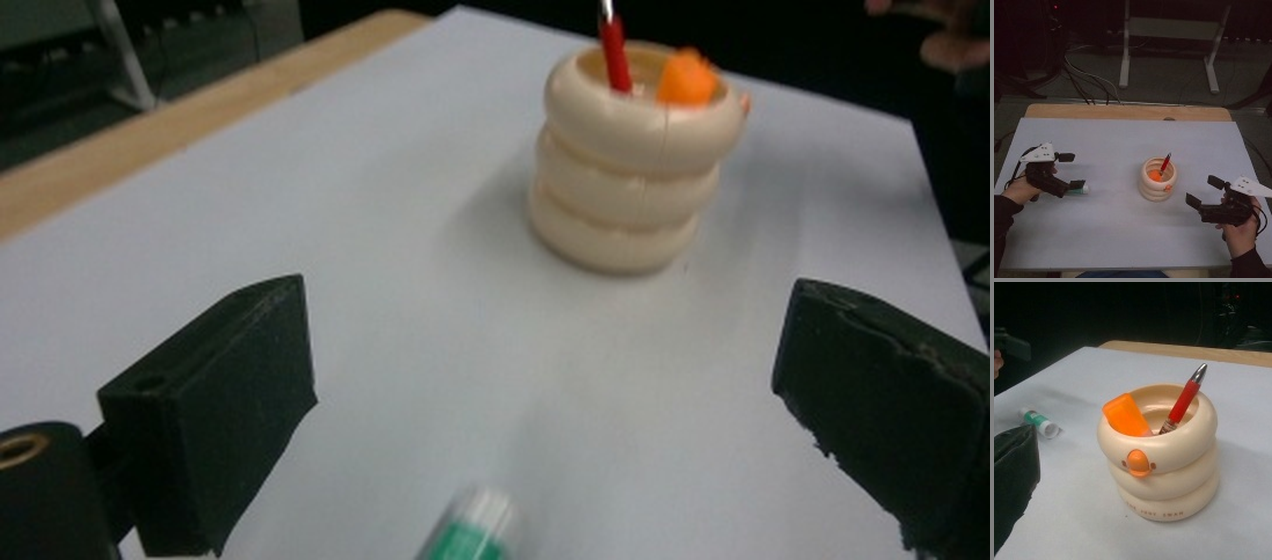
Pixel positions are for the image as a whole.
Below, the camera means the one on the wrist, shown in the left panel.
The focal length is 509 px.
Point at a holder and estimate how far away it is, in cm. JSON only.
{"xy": [629, 176], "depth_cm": 25.0}
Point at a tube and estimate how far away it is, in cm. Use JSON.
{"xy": [472, 528], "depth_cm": 16.3}
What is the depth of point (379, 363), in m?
0.235
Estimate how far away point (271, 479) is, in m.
0.192
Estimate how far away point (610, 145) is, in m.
0.239
